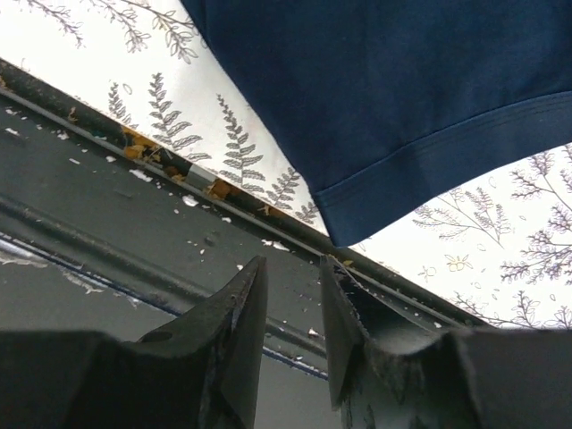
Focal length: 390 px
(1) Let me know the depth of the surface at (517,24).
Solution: Depth: 16.9 cm.
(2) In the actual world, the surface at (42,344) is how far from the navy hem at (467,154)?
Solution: I'd say 19.9 cm.
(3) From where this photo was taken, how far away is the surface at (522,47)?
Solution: I'd say 17.4 cm.
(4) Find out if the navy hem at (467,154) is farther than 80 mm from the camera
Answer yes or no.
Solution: yes
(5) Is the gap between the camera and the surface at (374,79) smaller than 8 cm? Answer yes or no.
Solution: no
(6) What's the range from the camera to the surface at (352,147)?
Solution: Somewhere near 18.6 cm.
